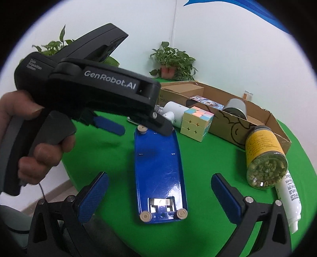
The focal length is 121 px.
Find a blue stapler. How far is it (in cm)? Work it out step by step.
Location: (159, 173)
Opposite edges: (134, 176), (183, 172)
Size in pixels = √((183 - 134)² + (176 - 172)²) = 49 px
Physical size ≈ 6.0 cm
Depth = focal length × physical size / size in pixels = 121 × 6.0 / 49 = 14.8 cm
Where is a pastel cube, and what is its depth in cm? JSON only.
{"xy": [196, 124], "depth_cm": 24.8}
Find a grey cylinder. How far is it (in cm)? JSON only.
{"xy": [236, 108], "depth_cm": 25.2}
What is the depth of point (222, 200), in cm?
8.0
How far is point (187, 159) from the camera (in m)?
0.21
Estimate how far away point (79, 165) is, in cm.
17.0
